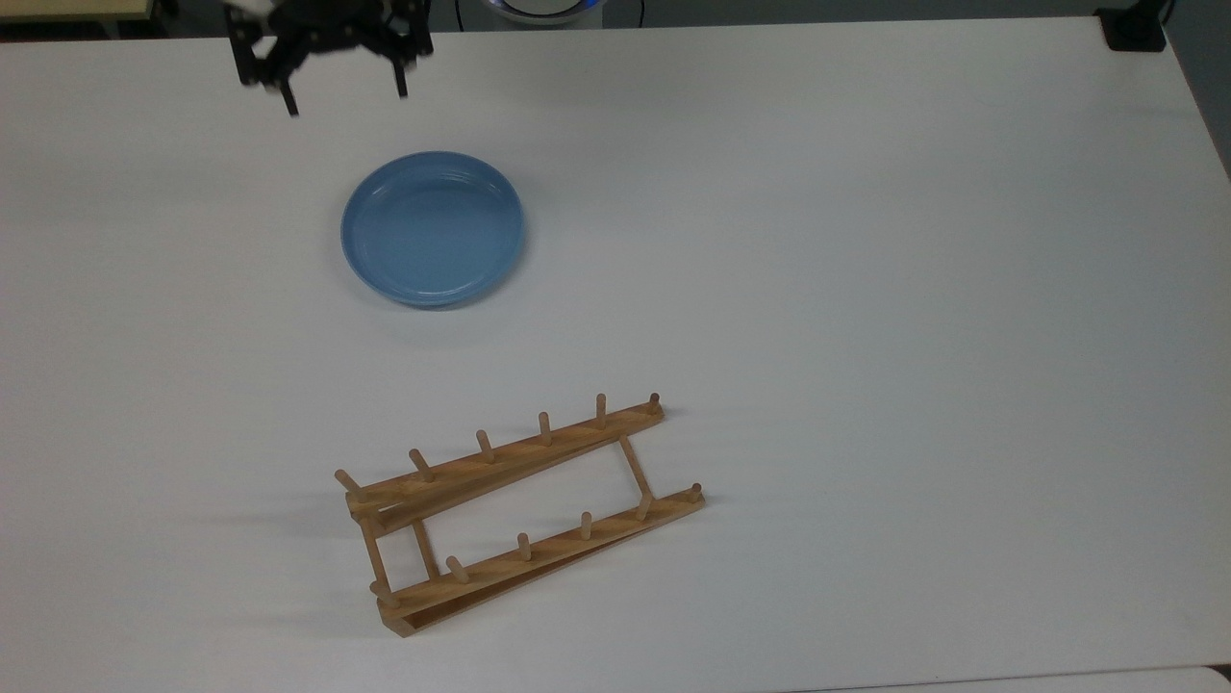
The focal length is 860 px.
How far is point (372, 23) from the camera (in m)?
0.658
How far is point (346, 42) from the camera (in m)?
0.666
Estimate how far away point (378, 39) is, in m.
0.671
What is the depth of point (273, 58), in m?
0.681
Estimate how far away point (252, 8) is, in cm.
53.1
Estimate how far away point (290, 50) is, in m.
0.670
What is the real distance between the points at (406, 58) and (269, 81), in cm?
10.9
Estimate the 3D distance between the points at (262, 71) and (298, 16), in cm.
8.8
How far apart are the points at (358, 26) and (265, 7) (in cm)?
12.3
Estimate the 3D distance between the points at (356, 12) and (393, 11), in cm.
4.9
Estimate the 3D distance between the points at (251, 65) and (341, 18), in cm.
9.4
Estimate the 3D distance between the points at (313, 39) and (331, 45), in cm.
2.2
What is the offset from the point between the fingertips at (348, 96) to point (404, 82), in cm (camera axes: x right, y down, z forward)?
5.0, -0.9, -0.9
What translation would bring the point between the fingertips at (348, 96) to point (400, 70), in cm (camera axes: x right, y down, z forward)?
5.0, -1.5, -2.2
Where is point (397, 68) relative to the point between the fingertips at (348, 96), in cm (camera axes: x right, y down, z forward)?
4.9, -1.5, -2.6
